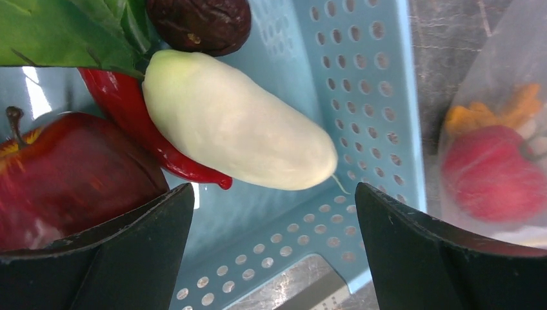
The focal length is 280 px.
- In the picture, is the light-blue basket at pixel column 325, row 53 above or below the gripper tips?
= Above.
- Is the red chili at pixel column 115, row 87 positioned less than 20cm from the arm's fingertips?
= Yes.
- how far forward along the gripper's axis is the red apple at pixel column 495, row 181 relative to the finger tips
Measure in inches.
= 1.7
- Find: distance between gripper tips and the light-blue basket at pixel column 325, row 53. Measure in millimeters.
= 91
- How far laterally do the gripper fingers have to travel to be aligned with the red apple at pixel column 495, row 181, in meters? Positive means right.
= +0.175
